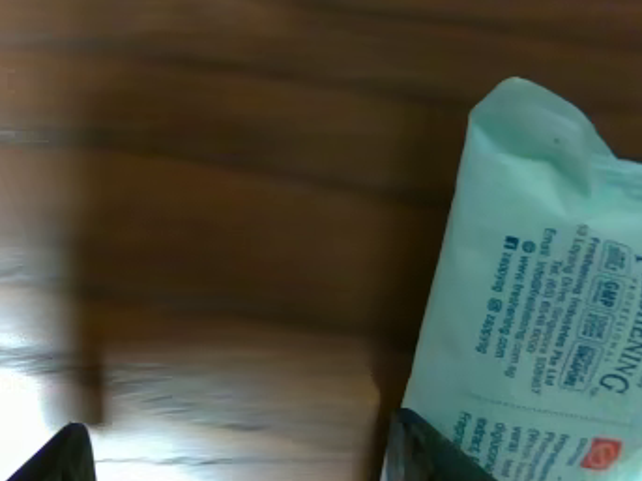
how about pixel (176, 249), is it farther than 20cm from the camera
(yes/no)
no
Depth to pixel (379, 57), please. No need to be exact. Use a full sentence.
Pixel (379, 57) appears at a camera distance of 10cm.
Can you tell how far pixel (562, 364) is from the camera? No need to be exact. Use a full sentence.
The estimated depth of pixel (562, 364) from the camera is 11cm.
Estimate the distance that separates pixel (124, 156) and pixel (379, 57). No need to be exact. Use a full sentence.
Pixel (124, 156) and pixel (379, 57) are 4cm apart.
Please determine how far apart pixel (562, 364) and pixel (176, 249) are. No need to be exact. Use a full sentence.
The vector from pixel (562, 364) to pixel (176, 249) has a length of 7cm.
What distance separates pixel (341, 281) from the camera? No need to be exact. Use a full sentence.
From where the picture was taken, pixel (341, 281) is about 11cm away.
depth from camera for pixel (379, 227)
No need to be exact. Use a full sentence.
From the viewpoint of this photo, pixel (379, 227) is 11cm away.
